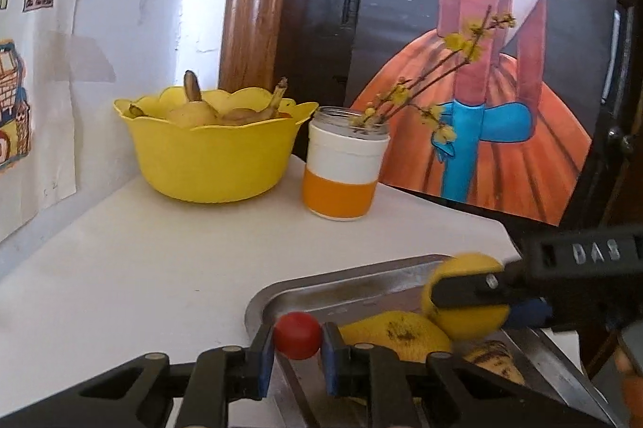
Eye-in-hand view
Q: If the lemon at (469, 322) were picked up and set down at the small red tomato at (296, 331), which way would it have moved across the image: left or right?
A: left
Q: Is the orange-and-white jar at (343, 165) too wide for the robot's fingers, which open to 0.043 meters?
A: yes
Q: So in this shot, is the metal tray at (341, 297) right or left of the lemon at (469, 322)?
A: left
Q: Does the orange-and-white jar at (343, 165) have to move farther from or closer to the camera to get to the small red tomato at (296, 331)?
A: closer
Q: What is the depth of the lemon at (469, 322) relative to the orange-and-white jar at (343, 165), as seen from the camera: farther or closer?
A: closer
Q: In the photo, is the orange-and-white jar at (343, 165) further right or further left than the lemon at (469, 322)?
A: left
Q: What depth direction, closer to the camera or farther from it, takes the small red tomato at (296, 331) to the metal tray at (341, 297)?
A: farther
Q: Judging by the image, which way, down or up, should the small red tomato at (296, 331) go to reach the orange-and-white jar at (343, 165)?
A: up
